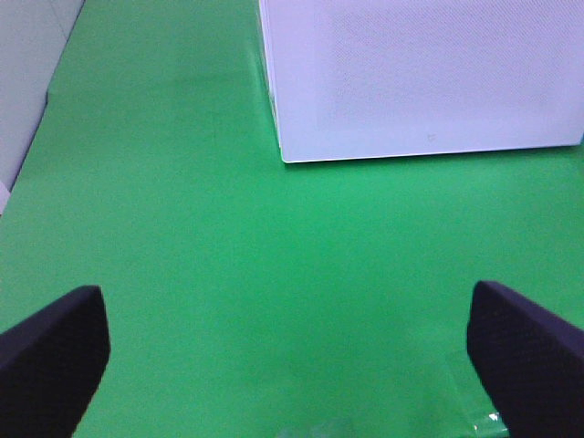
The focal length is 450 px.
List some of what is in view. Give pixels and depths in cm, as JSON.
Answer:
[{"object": "pale wall", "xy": [28, 73], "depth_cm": 67.6}]

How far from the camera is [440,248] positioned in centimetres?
45.5

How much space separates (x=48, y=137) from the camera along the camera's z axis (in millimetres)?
639

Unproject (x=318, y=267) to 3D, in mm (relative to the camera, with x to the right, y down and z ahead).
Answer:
(28, 69, 450)

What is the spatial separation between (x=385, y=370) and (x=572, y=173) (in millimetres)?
324

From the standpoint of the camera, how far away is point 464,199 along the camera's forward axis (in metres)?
0.50

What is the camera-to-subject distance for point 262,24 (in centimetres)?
43.3

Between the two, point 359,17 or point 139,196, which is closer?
point 359,17

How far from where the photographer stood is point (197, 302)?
434 millimetres

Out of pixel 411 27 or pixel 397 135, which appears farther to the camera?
pixel 397 135

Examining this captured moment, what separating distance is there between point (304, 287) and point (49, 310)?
347 millimetres

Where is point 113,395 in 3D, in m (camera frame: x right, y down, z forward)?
(-0.147, 0.163, 0.378)

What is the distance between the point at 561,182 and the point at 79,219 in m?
0.55

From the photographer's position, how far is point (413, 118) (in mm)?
519

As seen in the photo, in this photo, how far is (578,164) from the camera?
1.708ft

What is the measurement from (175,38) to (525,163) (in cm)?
61.2

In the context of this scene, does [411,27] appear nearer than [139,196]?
Yes

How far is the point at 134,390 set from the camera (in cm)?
38.0
